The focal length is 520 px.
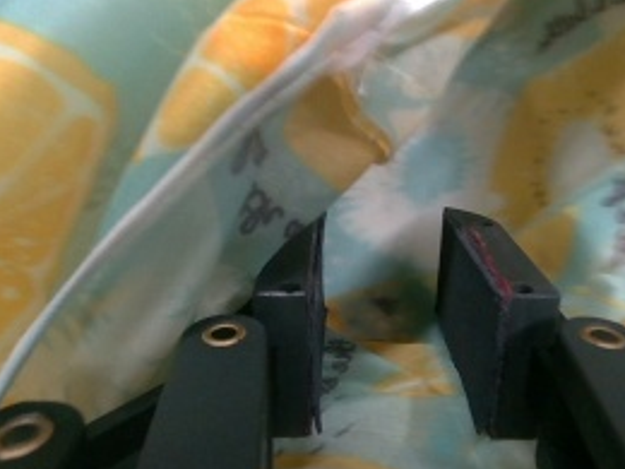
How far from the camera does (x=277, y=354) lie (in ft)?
0.251

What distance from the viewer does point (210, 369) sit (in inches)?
2.52

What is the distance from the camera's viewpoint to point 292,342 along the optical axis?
2.99 inches

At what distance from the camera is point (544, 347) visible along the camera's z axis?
7.3cm

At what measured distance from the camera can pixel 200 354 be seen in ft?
0.218

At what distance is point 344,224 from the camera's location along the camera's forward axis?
12.3cm

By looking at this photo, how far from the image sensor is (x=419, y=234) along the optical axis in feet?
0.387

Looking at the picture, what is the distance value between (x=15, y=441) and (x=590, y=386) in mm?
64

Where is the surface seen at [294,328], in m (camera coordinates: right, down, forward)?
(-0.003, 0.013, 0.075)

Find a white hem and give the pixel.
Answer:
(219,140)

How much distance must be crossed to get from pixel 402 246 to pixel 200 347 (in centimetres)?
6.3

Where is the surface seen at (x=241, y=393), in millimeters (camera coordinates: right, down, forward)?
(-8, 18, 60)

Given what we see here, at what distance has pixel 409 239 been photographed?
0.119m
